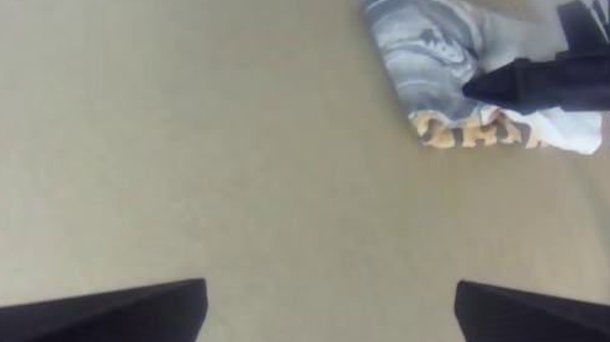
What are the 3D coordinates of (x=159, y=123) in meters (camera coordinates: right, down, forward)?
(-0.100, -0.033, 0.281)

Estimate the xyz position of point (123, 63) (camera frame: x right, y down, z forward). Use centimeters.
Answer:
(-13.4, -8.0, 28.8)

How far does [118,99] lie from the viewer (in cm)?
27.6

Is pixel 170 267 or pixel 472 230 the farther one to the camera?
pixel 472 230

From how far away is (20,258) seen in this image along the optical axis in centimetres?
20.9

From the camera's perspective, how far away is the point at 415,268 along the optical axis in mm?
310

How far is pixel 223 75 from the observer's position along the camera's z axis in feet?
1.039

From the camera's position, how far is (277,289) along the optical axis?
10.44 inches

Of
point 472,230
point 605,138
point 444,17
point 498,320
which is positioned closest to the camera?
point 498,320

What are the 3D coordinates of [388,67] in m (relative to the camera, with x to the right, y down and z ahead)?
(0.077, -0.097, 0.380)

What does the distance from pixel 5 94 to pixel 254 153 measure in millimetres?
189

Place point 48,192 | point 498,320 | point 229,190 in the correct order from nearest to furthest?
point 498,320 < point 48,192 < point 229,190

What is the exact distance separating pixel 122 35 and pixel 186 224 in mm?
158

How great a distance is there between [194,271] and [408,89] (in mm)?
243

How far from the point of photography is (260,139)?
0.305 meters

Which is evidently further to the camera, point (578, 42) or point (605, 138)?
point (605, 138)

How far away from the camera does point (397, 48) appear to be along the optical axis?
382 millimetres

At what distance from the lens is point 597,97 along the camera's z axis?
307 millimetres

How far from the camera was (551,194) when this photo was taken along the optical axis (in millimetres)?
421

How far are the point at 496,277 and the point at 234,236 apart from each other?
229mm

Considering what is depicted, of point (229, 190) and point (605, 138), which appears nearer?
point (229, 190)

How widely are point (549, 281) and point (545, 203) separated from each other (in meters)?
0.089

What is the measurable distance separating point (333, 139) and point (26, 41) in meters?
0.255
